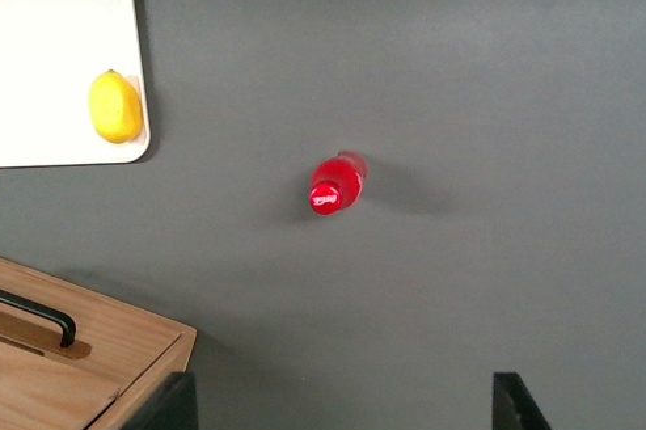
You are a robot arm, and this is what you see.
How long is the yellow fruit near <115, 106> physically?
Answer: approx. 7.9 cm
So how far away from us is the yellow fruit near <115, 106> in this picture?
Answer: approx. 56.7 cm
